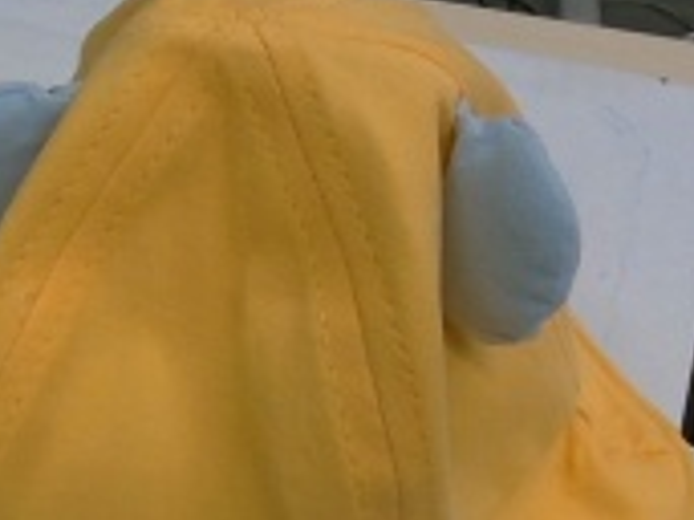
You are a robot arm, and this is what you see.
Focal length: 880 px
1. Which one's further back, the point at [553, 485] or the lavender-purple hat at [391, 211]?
No lavender-purple hat in view, so I can't say.
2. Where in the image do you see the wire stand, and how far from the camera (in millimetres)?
I don't see any wire stand in this image.
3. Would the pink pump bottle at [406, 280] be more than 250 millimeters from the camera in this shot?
I don't see the pink pump bottle anywhere in the frame.
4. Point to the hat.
[257, 420]
